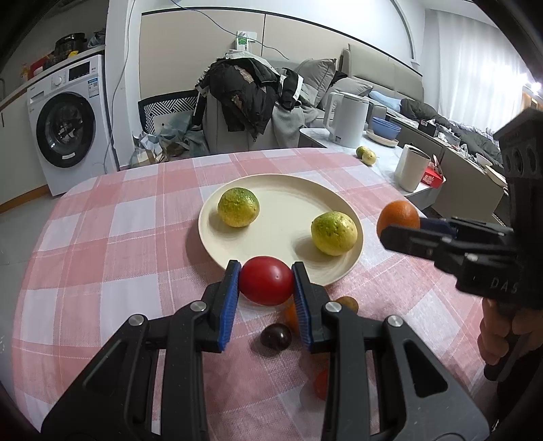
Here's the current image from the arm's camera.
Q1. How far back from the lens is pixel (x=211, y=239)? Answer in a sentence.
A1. Relative to the camera, pixel (x=211, y=239) sits at a depth of 240 millimeters.

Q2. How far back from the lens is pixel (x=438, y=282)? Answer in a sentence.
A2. Relative to the camera, pixel (x=438, y=282) sits at a depth of 211 millimeters.

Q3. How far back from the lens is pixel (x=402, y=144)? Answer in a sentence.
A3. Relative to the camera, pixel (x=402, y=144) sits at a depth of 1058 millimeters.

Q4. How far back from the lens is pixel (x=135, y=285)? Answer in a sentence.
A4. Relative to the camera, pixel (x=135, y=285) sits at a depth of 191 millimeters.

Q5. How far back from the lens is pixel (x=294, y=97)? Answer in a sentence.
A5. Relative to the camera, pixel (x=294, y=97) sits at a depth of 1116 millimeters.

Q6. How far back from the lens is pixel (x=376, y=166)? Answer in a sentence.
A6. Relative to the camera, pixel (x=376, y=166) sits at a depth of 689 millimeters.

